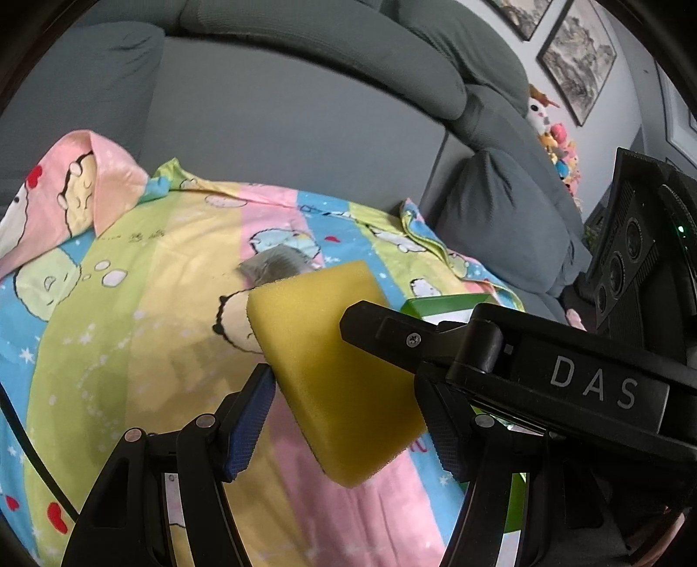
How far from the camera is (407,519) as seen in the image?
16.2 centimetres

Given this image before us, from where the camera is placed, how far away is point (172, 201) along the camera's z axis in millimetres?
383

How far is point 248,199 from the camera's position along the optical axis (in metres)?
0.463

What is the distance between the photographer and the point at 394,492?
0.178 metres

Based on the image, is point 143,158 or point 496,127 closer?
point 143,158

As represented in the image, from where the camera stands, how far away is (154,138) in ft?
1.175

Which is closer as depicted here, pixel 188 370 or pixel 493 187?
pixel 188 370

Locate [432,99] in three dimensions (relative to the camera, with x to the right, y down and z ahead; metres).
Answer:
(0.215, -0.485, 0.497)

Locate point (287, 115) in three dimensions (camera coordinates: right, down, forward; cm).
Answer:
(-11.7, -37.5, 44.9)

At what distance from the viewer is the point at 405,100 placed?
0.513m

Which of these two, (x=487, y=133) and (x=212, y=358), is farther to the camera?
(x=487, y=133)

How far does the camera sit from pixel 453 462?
0.066 metres

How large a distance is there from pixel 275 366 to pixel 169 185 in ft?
1.653

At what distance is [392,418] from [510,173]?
71.2cm

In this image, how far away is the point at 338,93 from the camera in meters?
0.456

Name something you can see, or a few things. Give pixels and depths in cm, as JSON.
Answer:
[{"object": "cartoon-print sheet", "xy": [130, 305], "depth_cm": 20.8}, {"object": "yellow sponge", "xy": [331, 367], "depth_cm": 10.8}]

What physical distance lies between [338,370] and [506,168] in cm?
71.4

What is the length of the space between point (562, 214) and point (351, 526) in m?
1.419
